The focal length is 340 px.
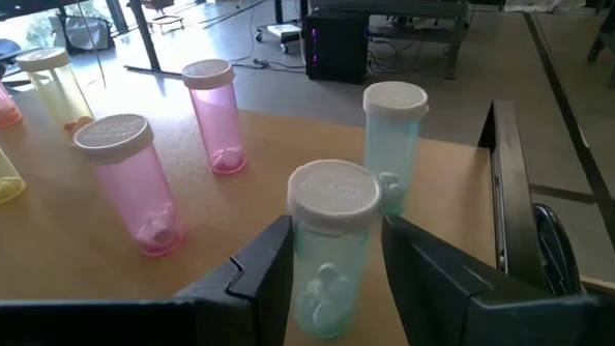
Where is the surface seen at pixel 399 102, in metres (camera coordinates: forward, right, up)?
(0.135, 0.037, 0.029)

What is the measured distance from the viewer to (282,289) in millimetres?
80

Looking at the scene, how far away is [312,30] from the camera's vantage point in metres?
2.53

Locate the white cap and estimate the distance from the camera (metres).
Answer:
[333,192], 0.094 metres

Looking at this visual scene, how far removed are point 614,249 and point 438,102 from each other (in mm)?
1387

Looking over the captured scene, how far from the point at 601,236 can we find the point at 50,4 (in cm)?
291.9

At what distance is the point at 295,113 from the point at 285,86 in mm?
460

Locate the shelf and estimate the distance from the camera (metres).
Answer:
(429, 8), 2.497 metres

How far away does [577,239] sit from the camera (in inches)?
53.40

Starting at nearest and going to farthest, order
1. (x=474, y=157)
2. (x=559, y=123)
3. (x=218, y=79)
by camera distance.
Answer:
(x=218, y=79)
(x=474, y=157)
(x=559, y=123)

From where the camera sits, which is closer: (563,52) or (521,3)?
(563,52)

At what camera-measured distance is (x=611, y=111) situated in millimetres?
2231

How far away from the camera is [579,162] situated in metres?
1.81

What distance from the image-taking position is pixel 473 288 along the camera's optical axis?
6.2 centimetres

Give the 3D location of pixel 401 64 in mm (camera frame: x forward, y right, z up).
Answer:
(2926, 820, 947)

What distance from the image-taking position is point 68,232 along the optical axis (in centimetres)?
17.3

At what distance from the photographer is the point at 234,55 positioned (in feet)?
10.60

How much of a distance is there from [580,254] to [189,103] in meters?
1.59

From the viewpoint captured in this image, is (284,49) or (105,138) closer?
(105,138)

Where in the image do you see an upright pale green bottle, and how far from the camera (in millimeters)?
(330, 258), 99 millimeters
